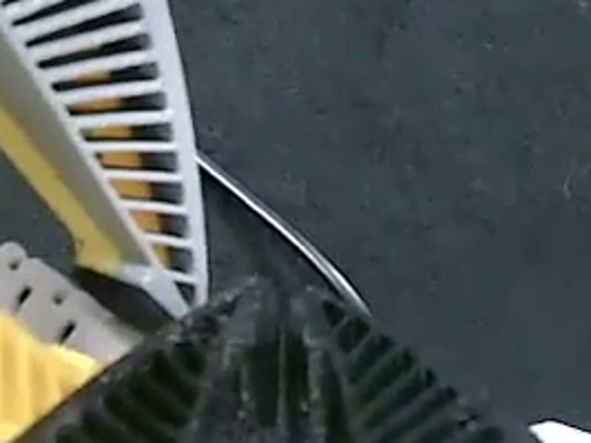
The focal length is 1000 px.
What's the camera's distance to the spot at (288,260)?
It's 28.0 centimeters away.
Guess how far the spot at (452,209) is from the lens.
Maybe 29.9 centimeters.
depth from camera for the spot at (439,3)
Roughly 30.7 centimeters.
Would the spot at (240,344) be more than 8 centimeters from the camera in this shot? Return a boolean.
true
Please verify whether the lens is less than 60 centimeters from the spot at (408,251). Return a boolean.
true
